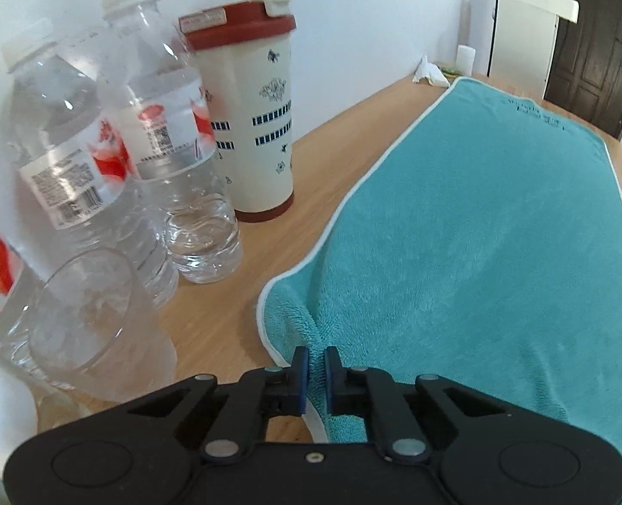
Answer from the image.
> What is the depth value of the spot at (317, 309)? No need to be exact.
approx. 222 mm
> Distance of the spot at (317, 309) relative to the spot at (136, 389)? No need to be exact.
approx. 131 mm
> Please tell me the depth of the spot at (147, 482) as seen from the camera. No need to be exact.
approx. 41 mm
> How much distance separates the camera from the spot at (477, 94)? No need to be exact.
approx. 452 mm
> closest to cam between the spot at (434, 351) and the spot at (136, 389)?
the spot at (136, 389)
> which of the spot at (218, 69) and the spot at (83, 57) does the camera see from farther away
the spot at (218, 69)
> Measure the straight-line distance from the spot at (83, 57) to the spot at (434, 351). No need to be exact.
approx. 279 mm
